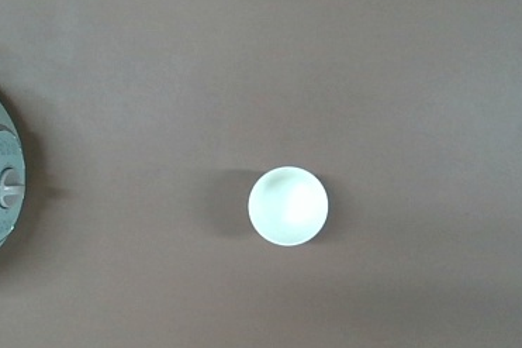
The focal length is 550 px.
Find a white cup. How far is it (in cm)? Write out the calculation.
Location: (287, 202)
Endpoints: (260, 178), (316, 234)
Span in the image = √((316 - 260)² + (234 - 178)²) = 79 px
Real span ≈ 8.0 cm
Distance = focal length × real span / span in the image = 550 × 8.0 / 79 = 55.7 cm
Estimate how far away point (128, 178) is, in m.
0.621
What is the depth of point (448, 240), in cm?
61.3
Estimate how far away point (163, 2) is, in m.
0.599
